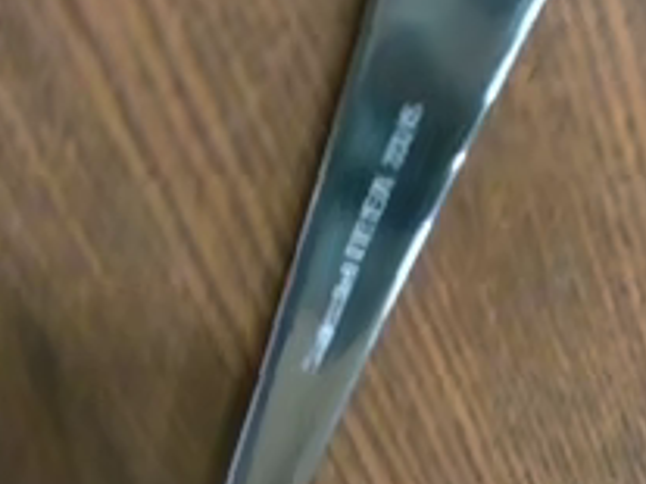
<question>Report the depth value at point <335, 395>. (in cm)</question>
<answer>12.0 cm</answer>
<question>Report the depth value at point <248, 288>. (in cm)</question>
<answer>11.6 cm</answer>
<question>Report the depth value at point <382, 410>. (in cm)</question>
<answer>12.0 cm</answer>
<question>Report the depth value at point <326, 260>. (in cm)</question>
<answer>11.3 cm</answer>
